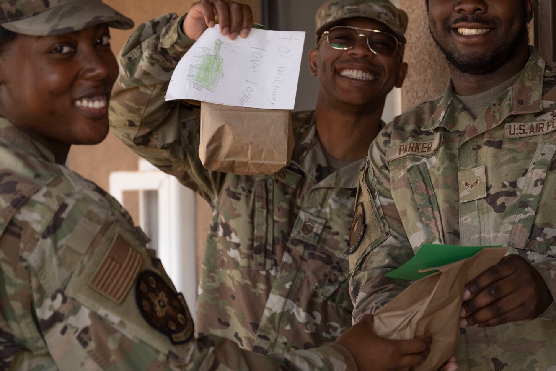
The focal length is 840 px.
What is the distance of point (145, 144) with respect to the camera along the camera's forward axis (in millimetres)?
2744

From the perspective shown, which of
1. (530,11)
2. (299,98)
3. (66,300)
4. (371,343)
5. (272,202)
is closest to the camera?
(66,300)

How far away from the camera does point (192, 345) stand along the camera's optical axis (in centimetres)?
147

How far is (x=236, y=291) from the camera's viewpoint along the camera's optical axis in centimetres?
268

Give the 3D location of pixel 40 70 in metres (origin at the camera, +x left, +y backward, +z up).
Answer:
(0.44, -1.56, 0.21)

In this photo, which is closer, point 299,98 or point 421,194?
point 421,194

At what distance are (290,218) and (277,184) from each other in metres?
0.12

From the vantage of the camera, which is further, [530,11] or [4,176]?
[530,11]

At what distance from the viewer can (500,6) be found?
213cm

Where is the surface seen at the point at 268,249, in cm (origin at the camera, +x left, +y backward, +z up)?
(3, -264, -20)

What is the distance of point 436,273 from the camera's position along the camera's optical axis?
1735mm

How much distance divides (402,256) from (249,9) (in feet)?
2.77

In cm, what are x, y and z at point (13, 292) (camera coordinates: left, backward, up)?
(43, -138, -17)

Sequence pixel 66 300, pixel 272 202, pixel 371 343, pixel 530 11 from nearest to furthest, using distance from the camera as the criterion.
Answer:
pixel 66 300 → pixel 371 343 → pixel 530 11 → pixel 272 202

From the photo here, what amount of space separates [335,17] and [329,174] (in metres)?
0.52

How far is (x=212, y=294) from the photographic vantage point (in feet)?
8.99

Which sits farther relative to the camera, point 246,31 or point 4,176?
point 246,31

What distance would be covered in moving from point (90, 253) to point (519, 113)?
1.10 metres

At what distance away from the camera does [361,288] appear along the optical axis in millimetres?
2034

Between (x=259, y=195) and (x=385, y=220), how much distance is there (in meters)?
0.67

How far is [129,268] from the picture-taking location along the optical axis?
1447 millimetres

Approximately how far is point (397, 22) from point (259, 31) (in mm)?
597

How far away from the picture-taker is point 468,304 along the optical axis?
1.77 metres
